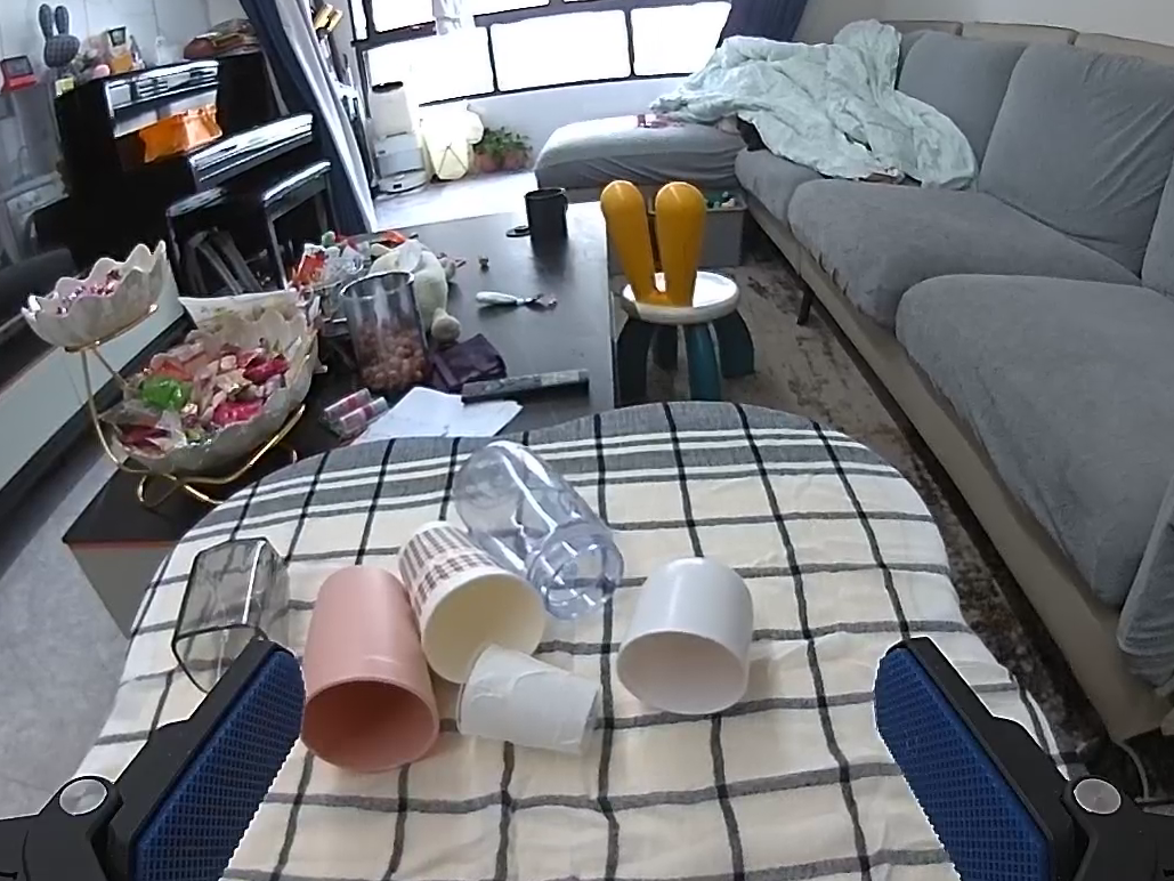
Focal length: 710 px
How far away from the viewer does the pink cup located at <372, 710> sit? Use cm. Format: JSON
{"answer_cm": 35.7}

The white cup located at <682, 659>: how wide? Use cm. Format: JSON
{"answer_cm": 6.1}

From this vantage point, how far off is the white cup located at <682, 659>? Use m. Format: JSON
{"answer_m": 0.334}

